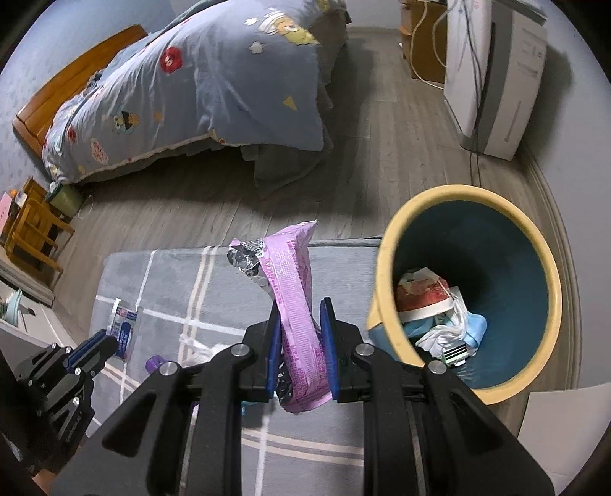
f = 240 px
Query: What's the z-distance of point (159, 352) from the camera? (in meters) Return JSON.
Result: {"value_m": 0.260}
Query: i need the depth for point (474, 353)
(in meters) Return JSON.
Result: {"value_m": 0.291}
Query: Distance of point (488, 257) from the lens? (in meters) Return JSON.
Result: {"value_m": 0.285}
